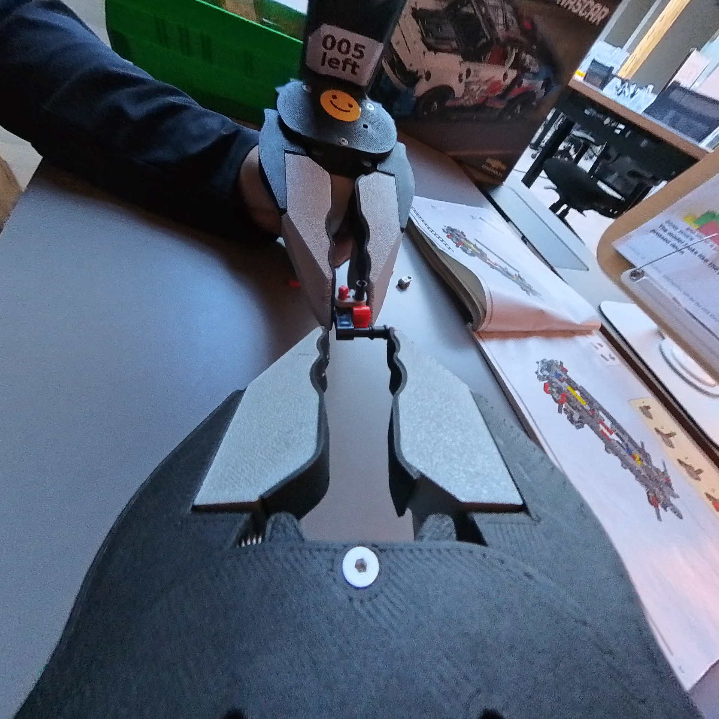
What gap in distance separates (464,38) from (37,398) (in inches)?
29.03

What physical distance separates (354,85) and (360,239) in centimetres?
10.5

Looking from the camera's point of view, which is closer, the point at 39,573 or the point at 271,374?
the point at 271,374

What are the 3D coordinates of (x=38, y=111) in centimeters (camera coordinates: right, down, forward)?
(-24.0, -18.5, 22.6)

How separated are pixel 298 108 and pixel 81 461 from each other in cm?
22.3

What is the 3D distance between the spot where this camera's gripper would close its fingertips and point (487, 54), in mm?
649

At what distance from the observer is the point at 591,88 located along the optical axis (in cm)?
151.2

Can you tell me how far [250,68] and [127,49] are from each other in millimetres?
134

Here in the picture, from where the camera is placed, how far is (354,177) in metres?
0.196

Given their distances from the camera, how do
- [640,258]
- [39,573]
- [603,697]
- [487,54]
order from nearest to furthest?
[603,697], [39,573], [640,258], [487,54]

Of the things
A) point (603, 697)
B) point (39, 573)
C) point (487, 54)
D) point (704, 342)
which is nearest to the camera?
point (603, 697)

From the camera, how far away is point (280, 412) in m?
0.086

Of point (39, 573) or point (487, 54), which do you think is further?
point (487, 54)

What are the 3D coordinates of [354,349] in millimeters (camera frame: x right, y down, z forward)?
(-4, -8, 246)

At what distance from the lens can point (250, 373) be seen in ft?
0.676

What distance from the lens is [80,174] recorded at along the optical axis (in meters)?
0.257

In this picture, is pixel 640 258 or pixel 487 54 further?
pixel 487 54

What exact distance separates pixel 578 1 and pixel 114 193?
2.223 ft

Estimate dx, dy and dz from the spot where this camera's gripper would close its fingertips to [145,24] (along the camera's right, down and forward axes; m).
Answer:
(-0.239, -0.362, 0.186)

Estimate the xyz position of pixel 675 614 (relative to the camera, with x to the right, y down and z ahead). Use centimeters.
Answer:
(20.3, 16.4, 19.4)

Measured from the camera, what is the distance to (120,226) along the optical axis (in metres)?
0.246

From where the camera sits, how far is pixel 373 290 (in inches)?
6.20

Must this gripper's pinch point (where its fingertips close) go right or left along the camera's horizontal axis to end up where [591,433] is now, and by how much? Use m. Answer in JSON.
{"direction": "right", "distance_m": 0.205}

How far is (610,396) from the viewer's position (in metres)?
0.305

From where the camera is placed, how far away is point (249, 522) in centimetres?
6.1

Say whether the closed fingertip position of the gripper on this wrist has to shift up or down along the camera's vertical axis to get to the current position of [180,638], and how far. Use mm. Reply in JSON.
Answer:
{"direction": "down", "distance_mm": 53}

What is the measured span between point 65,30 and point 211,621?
1.266ft
